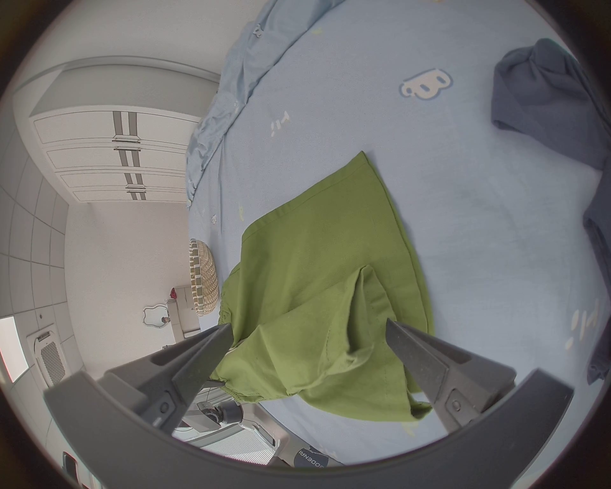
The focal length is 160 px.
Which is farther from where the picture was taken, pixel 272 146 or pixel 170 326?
pixel 170 326

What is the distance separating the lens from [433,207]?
11.0cm

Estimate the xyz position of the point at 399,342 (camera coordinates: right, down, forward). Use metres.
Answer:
(0.049, 0.051, 0.071)

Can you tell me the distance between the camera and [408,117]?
11.3 cm

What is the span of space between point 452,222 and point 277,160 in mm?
251

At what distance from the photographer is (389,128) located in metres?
0.13

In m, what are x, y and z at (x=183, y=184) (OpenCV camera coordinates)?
(-1.381, -0.689, 1.556)

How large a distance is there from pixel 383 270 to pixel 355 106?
0.597 ft

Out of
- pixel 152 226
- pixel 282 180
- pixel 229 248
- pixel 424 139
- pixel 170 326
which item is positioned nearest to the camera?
pixel 424 139

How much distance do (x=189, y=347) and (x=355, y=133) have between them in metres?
0.22

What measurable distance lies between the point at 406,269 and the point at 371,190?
78 millimetres

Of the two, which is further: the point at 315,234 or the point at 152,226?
the point at 152,226

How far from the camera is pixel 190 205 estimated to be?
102.5 centimetres

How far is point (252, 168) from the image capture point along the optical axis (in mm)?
314

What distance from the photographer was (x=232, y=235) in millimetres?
395

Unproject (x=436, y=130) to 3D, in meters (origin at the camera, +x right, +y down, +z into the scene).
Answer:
(0.112, -0.098, 0.098)

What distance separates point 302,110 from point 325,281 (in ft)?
0.81

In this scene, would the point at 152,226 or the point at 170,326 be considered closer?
the point at 152,226

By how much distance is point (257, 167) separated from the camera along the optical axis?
29.9cm

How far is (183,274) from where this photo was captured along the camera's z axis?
8.634ft

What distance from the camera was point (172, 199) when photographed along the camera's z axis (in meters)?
1.76

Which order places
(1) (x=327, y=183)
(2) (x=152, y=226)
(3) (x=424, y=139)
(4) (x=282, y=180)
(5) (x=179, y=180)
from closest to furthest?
1. (3) (x=424, y=139)
2. (1) (x=327, y=183)
3. (4) (x=282, y=180)
4. (5) (x=179, y=180)
5. (2) (x=152, y=226)

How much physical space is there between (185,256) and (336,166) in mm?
3394
